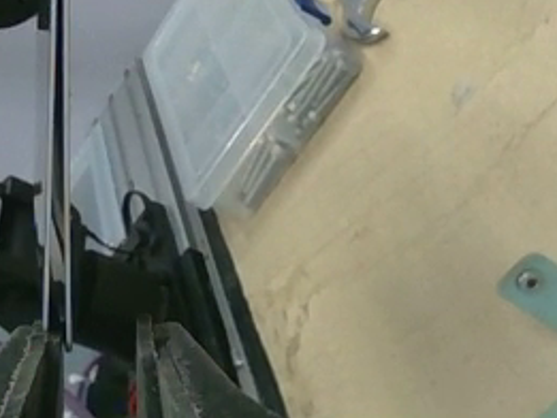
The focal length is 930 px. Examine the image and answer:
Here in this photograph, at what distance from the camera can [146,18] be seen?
832mm

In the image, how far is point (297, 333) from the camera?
0.526 m

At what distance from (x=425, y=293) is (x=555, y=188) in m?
0.080

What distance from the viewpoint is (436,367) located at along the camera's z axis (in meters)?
0.437

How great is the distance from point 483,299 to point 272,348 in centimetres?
15.2

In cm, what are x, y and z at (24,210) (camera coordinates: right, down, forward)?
(-15.8, 0.1, 56.1)

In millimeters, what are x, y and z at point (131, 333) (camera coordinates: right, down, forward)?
(-97, 80, 604)

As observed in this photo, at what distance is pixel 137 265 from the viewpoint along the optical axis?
66.1cm

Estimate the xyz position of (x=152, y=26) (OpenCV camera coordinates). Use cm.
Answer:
(-11.7, -16.8, 83.7)

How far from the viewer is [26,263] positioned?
0.544 metres

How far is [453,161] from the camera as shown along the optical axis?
471 mm

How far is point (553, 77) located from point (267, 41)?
0.191m

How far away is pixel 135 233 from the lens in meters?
0.680

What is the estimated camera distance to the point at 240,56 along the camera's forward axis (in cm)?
59.9

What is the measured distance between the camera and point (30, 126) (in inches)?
34.18
